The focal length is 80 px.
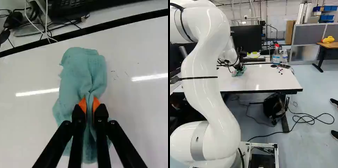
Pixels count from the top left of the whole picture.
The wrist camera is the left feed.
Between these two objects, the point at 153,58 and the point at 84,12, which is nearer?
the point at 153,58

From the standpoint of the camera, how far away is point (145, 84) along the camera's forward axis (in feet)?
0.645

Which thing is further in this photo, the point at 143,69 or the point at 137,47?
the point at 137,47

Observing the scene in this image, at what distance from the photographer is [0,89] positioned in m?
0.313

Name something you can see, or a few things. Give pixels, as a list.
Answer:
- green towel (80,73)

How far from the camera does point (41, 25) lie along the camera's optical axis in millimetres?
346

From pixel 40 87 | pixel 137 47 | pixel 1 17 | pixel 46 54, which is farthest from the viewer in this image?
pixel 1 17

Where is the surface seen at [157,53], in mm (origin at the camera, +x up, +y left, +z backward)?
(83, -202, -216)

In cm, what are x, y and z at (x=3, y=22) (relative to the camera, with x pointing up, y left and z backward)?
(30.1, 39.2, -42.2)

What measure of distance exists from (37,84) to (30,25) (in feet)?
0.940

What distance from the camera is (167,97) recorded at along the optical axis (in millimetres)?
175

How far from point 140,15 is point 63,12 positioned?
0.907 feet

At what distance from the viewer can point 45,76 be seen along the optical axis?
0.925 ft

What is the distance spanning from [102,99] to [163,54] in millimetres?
205

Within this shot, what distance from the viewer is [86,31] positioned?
12.40 inches

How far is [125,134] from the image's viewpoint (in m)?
0.100

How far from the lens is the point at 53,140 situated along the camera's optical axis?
9.9cm

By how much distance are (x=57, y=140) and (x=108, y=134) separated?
6.8 cm
